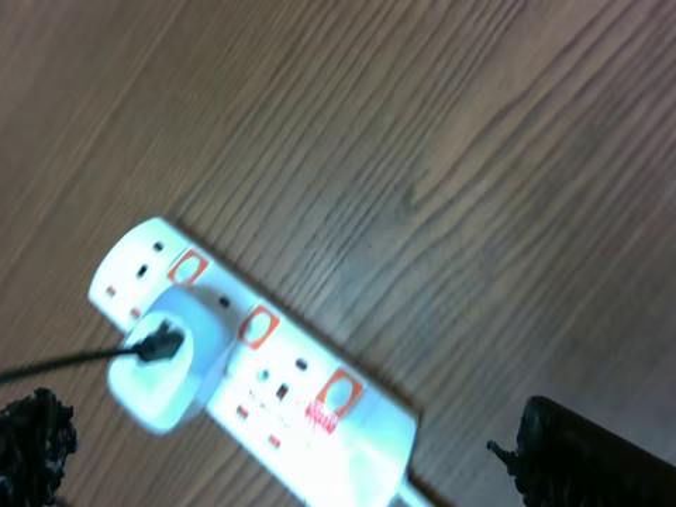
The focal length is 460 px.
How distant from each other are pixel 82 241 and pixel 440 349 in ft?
0.815

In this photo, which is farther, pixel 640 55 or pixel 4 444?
pixel 640 55

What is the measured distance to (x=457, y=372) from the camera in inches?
9.50

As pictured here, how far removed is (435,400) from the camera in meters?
0.242

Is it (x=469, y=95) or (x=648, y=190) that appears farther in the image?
(x=469, y=95)

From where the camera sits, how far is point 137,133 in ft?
1.003

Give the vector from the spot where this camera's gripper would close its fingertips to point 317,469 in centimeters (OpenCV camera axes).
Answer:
(-0.2, 7.4, 13.4)

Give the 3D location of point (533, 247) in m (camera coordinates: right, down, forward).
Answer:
(0.098, -0.003, 0.240)

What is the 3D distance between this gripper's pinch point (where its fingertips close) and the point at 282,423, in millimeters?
151

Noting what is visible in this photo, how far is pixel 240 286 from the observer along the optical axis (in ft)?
0.827

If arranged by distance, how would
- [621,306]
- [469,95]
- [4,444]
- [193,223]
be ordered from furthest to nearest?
[193,223], [469,95], [621,306], [4,444]

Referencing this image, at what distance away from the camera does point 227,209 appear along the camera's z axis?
0.928 feet

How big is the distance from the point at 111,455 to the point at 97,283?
11.3cm

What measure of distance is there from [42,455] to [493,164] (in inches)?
9.18

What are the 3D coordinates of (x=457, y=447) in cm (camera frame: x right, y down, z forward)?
(6.0, 9.9, 23.7)

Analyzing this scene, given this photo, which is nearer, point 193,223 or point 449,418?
point 449,418

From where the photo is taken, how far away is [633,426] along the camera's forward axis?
0.725ft

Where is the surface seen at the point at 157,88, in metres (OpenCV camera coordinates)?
(-0.126, -0.115, 0.306)

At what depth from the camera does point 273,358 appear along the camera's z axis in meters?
0.236

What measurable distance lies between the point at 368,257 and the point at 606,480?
18.9 cm

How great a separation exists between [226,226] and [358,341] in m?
0.108

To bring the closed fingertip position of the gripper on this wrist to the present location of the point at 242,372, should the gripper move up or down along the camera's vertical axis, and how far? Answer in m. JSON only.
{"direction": "down", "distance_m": 0.028}

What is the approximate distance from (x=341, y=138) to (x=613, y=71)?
0.466ft

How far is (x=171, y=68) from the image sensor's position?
1.002 feet

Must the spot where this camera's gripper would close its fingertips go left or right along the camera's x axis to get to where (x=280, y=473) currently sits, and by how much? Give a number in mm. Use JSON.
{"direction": "left", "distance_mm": 21}

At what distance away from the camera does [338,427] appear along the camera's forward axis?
226 mm

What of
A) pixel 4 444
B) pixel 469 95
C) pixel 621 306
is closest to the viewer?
pixel 4 444
